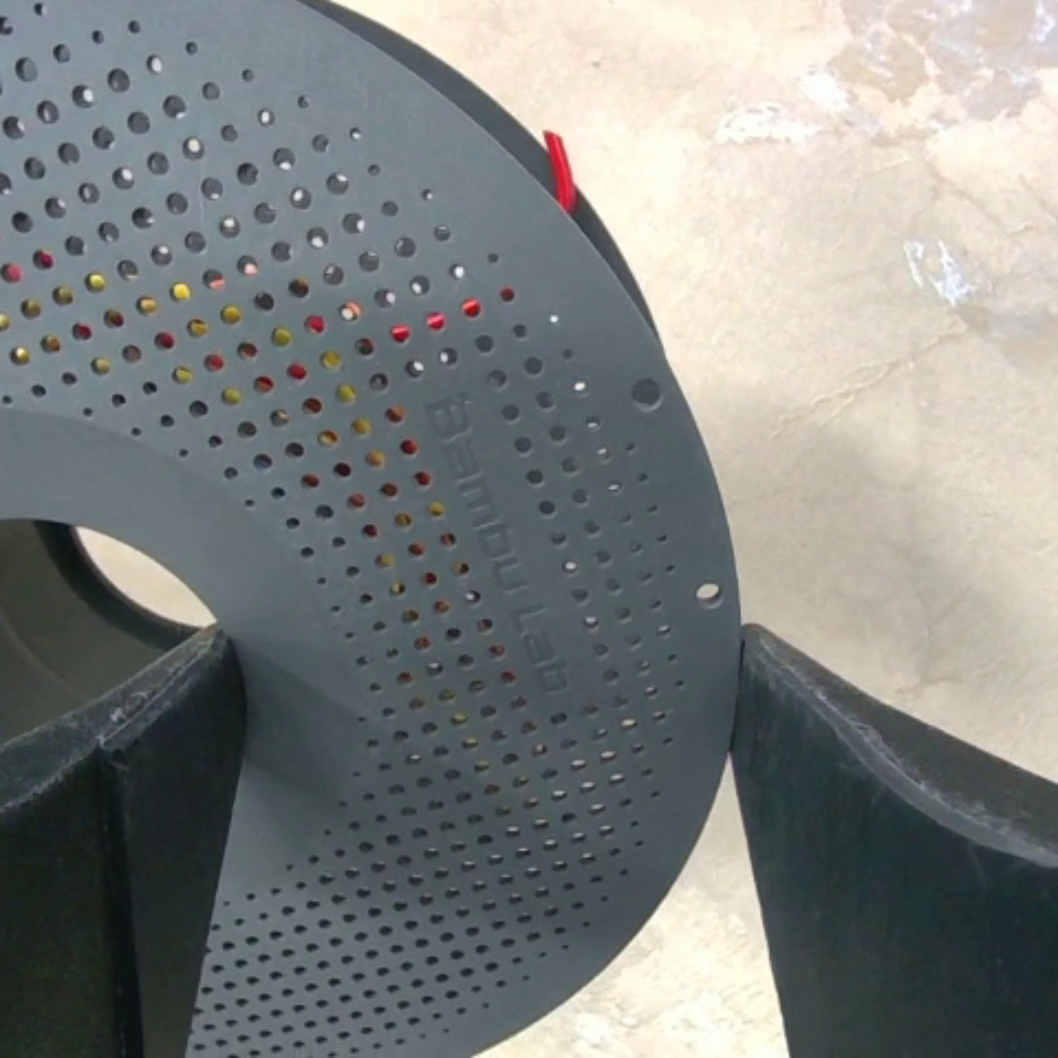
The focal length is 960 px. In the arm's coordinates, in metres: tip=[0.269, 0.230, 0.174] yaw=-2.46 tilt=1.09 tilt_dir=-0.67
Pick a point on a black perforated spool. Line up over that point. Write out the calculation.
Black perforated spool: at (106, 265)
Where the gripper would land: (488, 642)
Offset right in the image ≈ -0.021 m
Offset up in the image ≈ 0.040 m
Image right, in the arm's axes = (cos(yaw), sin(yaw)) = (cos(-2.46), sin(-2.46)) = (-0.777, -0.630)
Image up, in the arm's axes = (-sin(yaw), cos(yaw)) = (0.630, -0.777)
Move = offset right × image right + offset up × image up = -0.021 × (-0.777, -0.630) + 0.040 × (0.630, -0.777) = (0.042, -0.018) m
Target = tip + move = (0.269, 0.230) + (0.042, -0.018) = (0.311, 0.212) m
Distance to move = √(0.042² + (-0.018)²) = 0.046 m
Already lined up (within 0.02 m)? 0.046 ≥ 0.02, so no
